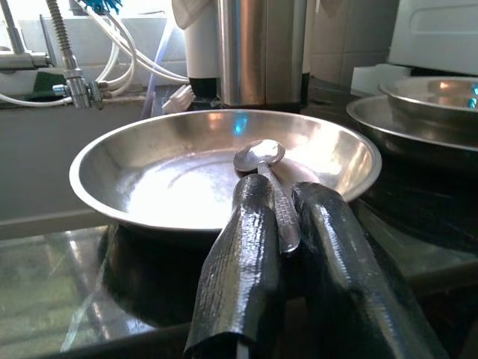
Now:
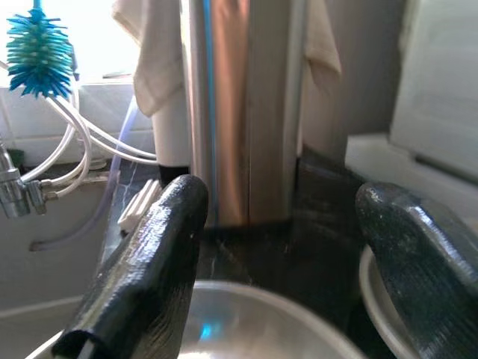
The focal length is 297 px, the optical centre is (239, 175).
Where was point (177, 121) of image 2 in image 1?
[205, 35]
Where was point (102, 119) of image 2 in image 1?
[139, 48]
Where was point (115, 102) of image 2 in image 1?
[149, 34]
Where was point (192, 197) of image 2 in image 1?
on the gripper
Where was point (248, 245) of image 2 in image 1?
hidden
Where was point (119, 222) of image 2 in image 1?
[163, 106]
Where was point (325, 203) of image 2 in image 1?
[329, 103]
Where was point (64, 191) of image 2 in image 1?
[116, 92]
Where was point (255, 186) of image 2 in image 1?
[270, 72]
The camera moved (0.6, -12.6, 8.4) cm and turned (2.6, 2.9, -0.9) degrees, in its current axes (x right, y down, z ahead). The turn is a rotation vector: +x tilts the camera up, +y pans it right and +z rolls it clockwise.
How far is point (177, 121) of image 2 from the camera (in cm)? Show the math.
Match in image 1: (205, 35)
Lens distortion: small
Without the rotation = (205, 35) rotated by (-2.6, -2.9, 0.9) degrees = (193, 50)
Disparity in y = 50 - 121 = -71 px
Pixels from centre = 50 - 175 = -125 px
Depth = (focal length × move down - pixels from centre × move ahead) / disparity = (297 × (-12.6) - (-125) × 8.4) / (-71) = (-3742.2 - (-1050)) / (-71) = -2692.2 / (-71) = 37.9 cm
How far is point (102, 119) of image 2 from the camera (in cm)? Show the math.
Match in image 1: (139, 48)
Lens distortion: small
Without the rotation = (139, 48) rotated by (-2.6, -2.9, 0.9) degrees = (126, 60)
Disparity in y = 60 - 119 = -59 px
Pixels from centre = 60 - 175 = -115 px
Depth = (focal length × move down - pixels from centre × move ahead) / disparity = (297 × (-12.6) - (-115) × 8.4) / (-59) = (-3742.2 - (-966)) / (-59) = -2776.2 / (-59) = 47.1 cm
